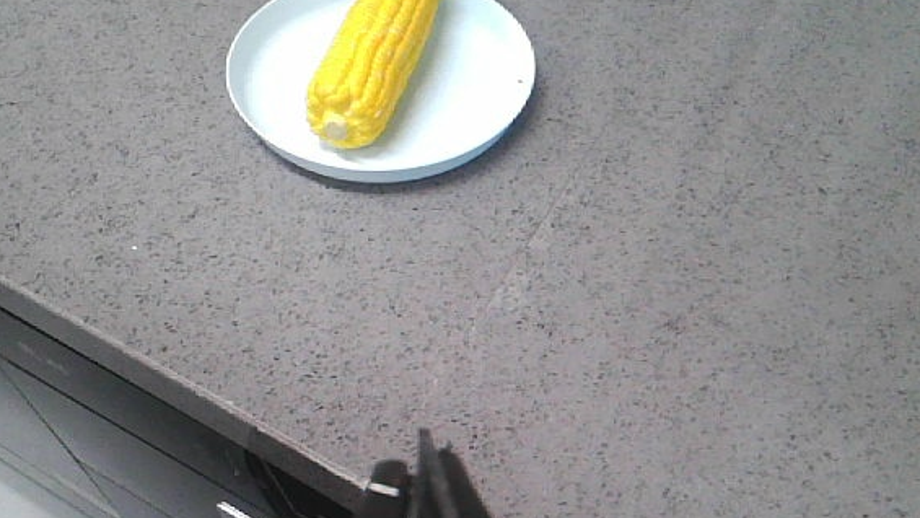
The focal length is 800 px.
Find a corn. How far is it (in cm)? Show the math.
Location: (359, 82)
Edges: (345, 16), (421, 54)
Size in the image = √((421 − 345)² + (54 − 16)²) = 85 px
True size ≈ 4.9 cm
Distance = focal length × true size / size in the image = 800 × 4.9 / 85 = 46.1 cm
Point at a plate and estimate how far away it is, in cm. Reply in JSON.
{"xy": [471, 83], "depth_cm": 49.6}
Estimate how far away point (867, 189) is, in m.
0.45
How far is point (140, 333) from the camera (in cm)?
39.2
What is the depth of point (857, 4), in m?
0.55
